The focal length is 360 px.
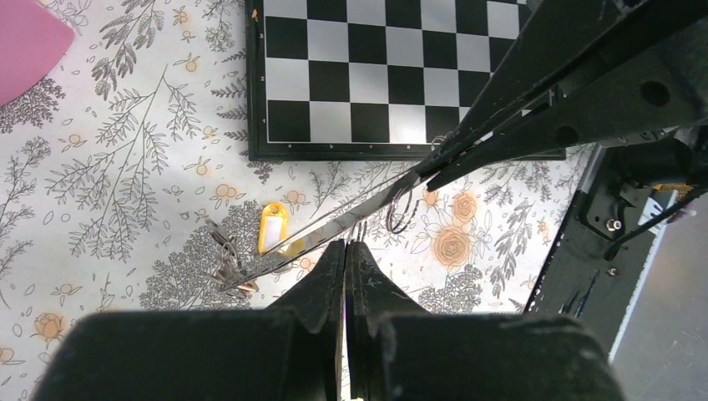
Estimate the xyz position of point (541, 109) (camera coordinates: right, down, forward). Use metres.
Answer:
(0.066, -0.034, 0.127)

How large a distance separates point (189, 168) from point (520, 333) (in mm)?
314

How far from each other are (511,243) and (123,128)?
37.9 cm

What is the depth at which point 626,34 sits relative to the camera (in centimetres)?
9.7

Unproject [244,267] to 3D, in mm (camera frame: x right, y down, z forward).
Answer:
(-97, 55, 310)

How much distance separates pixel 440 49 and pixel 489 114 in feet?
0.75

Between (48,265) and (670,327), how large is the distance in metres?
0.64

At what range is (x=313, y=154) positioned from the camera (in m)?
0.31

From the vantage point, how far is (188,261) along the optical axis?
0.30 meters

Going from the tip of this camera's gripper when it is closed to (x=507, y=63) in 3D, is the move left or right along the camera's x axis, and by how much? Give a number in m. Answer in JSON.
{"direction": "right", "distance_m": 0.056}

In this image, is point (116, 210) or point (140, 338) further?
point (116, 210)

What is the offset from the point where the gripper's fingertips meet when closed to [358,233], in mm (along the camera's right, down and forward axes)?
(5, 8, 176)

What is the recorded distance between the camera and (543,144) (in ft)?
0.42

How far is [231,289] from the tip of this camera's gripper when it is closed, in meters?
0.20

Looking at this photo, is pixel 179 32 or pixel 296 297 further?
pixel 179 32

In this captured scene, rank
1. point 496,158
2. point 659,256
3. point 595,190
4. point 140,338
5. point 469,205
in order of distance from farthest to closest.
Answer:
point 659,256, point 595,190, point 469,205, point 496,158, point 140,338

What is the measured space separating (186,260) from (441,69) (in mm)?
285

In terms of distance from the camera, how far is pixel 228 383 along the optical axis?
29 mm

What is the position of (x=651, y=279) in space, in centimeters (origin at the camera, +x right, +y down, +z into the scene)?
(35.2, 8.9, 42.2)

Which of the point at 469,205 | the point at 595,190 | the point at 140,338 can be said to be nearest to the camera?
the point at 140,338

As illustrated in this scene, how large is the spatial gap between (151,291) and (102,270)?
41 mm

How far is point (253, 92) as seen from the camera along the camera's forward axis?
0.29m

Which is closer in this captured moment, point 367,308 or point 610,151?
point 367,308

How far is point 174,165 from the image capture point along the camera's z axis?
0.980 ft

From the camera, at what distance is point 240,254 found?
1.019 feet

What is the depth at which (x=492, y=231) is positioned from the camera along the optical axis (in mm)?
372

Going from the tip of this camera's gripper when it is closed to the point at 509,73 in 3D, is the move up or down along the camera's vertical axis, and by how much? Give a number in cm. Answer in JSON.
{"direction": "up", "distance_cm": 6.5}
